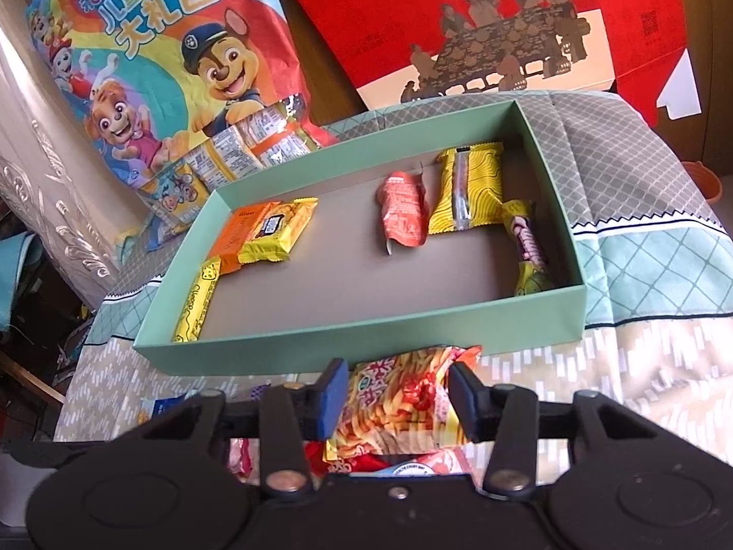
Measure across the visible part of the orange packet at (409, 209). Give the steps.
Physical size ~ 4.3 cm
Edge pixels: (381, 215), (426, 206)
Apparent size = sqrt((426 - 381)**2 + (215 - 206)**2) = 46 px
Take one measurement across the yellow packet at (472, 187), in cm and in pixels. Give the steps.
Physical size ~ 5.5 cm
Edge pixels: (440, 187), (502, 188)
Apparent size = sqrt((502 - 440)**2 + (188 - 187)**2) = 62 px
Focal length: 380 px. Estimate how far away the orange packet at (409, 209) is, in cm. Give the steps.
Distance = focal length * physical size / apparent size = 380 * 4.3 / 46 = 35.5 cm
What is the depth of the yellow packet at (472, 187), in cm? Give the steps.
Distance = focal length * physical size / apparent size = 380 * 5.5 / 62 = 33.7 cm
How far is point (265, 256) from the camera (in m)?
0.376
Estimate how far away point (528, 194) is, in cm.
32.1
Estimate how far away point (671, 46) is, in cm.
39.3
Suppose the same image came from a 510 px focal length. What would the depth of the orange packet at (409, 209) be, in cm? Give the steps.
Distance = focal length * physical size / apparent size = 510 * 4.3 / 46 = 47.7 cm
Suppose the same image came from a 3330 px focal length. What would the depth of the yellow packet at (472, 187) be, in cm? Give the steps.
Distance = focal length * physical size / apparent size = 3330 * 5.5 / 62 = 295.4 cm
